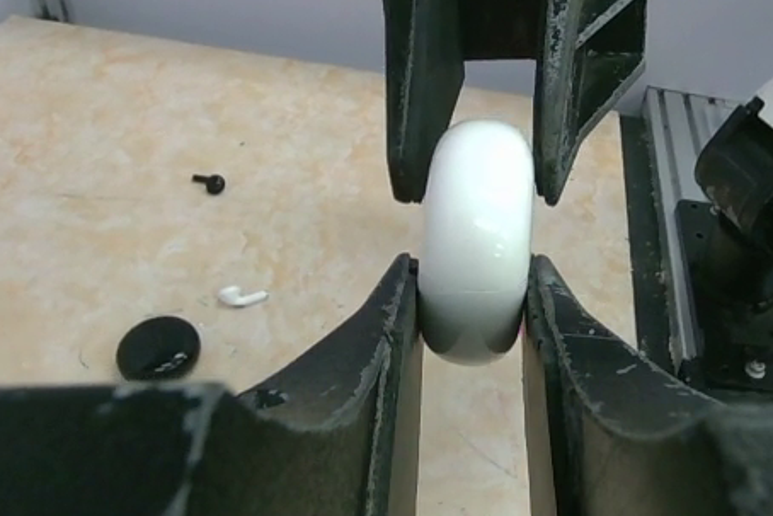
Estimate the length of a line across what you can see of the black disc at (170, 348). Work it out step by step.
True size ≈ 4.9 cm
Opposite edges: (118, 348), (200, 348)
Size in pixels = 200 − 118 = 82 px
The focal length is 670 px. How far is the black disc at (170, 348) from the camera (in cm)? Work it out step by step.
Depth = focal length × true size ÷ size in pixels = 670 × 4.9 ÷ 82 = 40.0 cm
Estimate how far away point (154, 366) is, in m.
0.40
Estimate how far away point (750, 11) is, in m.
0.71
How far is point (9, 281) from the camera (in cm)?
46.1
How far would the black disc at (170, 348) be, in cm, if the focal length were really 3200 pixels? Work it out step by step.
Depth = focal length × true size ÷ size in pixels = 3200 × 4.9 ÷ 82 = 191.2 cm
